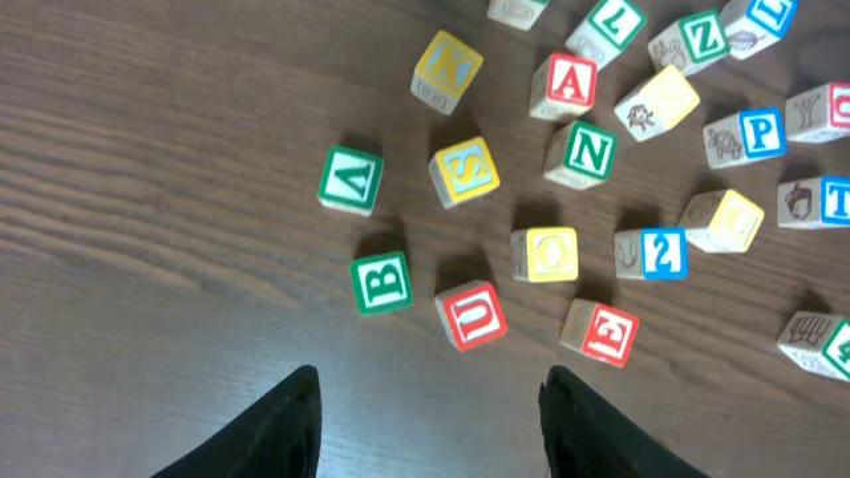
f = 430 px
* **depth of the yellow block @ <550, 240> (meters):** 0.246
* **distance between the wooden cube @ <449, 61> and the yellow block @ <550, 240> (meters):** 0.116
* **object width the yellow block @ <550, 240> (meters):** 0.029
* **depth of the wooden cube @ <449, 61> (meters):** 0.242
* **object width the wooden cube @ <449, 61> (meters):** 0.030
